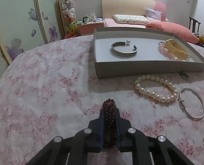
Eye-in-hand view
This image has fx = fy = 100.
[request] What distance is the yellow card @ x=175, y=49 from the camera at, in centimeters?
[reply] 18.8 cm
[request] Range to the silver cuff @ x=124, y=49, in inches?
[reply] 9.3 in
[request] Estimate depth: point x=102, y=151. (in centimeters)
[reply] 9.3 cm
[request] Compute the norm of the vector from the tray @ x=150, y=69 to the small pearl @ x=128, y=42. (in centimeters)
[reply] 13.0 cm
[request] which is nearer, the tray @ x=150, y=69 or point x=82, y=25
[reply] the tray @ x=150, y=69
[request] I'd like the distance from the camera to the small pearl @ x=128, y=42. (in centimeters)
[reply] 25.5 cm
